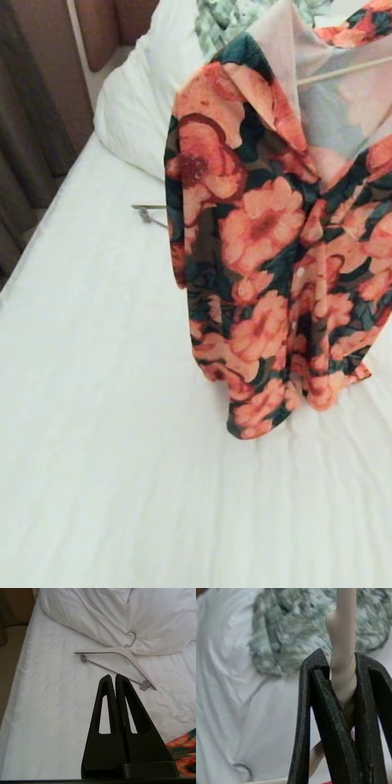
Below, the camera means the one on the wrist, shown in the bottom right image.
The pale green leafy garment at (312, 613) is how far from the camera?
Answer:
97.8 cm.
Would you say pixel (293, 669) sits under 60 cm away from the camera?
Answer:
no
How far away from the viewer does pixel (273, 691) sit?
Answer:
I'd say 94.9 cm.
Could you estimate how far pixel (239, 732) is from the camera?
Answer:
The depth is 98.2 cm.
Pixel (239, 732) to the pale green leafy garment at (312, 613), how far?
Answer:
Somewhere around 31.3 cm.
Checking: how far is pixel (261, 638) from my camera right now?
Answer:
It's roughly 95.5 cm from the lens.
